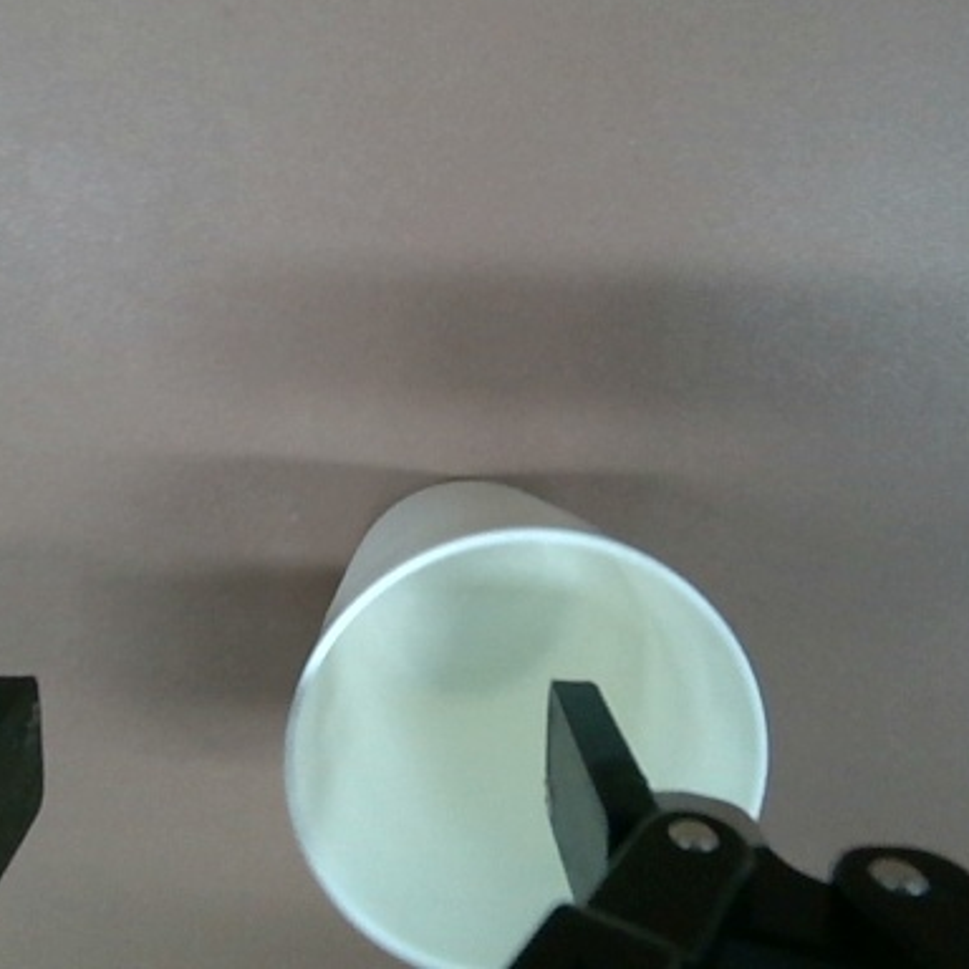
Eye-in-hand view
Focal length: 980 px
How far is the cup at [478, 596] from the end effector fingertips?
That's about 0.081 metres.

